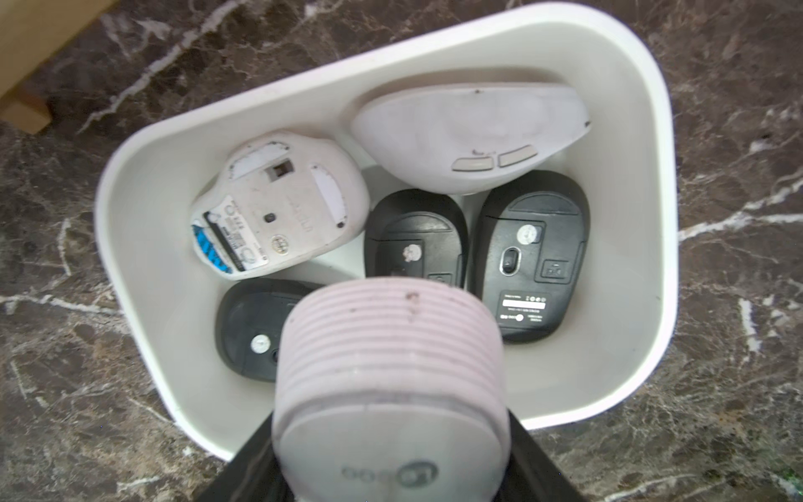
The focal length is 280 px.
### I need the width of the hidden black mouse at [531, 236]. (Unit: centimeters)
5.6 cm.

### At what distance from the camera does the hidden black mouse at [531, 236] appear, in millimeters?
147 mm.

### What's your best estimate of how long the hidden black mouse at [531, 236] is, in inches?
3.6 in.

